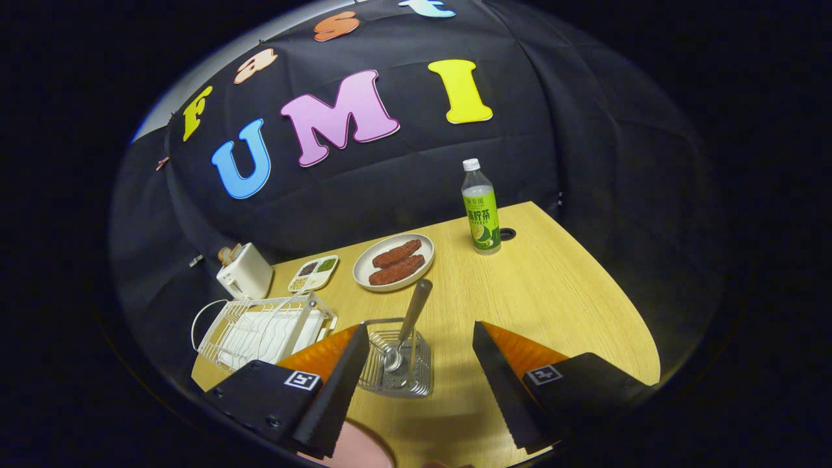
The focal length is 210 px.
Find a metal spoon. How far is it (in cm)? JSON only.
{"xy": [414, 311], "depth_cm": 17.9}
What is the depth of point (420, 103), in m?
0.52
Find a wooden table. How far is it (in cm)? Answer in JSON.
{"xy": [552, 305], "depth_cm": 26.4}
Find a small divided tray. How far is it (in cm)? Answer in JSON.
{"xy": [313, 272], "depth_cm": 56.1}
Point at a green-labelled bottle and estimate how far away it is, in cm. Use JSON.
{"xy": [481, 208], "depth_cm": 36.6}
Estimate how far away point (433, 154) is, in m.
0.62
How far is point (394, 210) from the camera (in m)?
0.71
